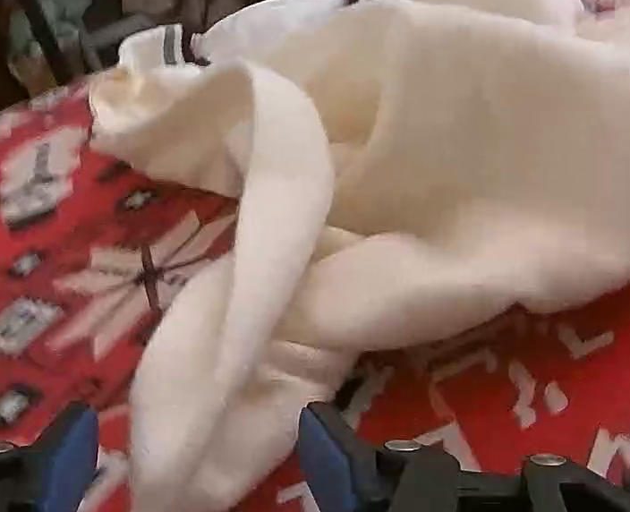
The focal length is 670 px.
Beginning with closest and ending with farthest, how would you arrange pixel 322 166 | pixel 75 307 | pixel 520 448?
pixel 520 448 < pixel 322 166 < pixel 75 307

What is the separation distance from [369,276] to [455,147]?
0.052 metres

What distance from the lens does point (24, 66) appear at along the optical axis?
1.594 meters

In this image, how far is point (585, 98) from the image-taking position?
18.8 centimetres

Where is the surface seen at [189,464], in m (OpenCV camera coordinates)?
(-0.028, 0.048, 0.145)

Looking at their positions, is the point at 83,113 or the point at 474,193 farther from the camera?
the point at 83,113

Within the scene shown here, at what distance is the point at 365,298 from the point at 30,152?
1.142 ft

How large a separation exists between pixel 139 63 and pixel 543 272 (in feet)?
1.223

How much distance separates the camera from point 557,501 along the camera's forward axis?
3.32 inches

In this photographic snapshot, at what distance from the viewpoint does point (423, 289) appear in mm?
184

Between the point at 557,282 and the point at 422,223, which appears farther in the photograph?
the point at 422,223

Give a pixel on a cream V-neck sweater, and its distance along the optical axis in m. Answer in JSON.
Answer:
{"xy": [495, 139], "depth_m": 0.202}

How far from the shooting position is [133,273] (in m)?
0.290

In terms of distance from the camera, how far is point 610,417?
175 millimetres

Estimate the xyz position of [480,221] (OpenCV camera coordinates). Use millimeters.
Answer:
(52, -11, 204)

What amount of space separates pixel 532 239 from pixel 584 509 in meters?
0.113

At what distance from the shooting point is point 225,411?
15.8 cm

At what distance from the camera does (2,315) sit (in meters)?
0.287
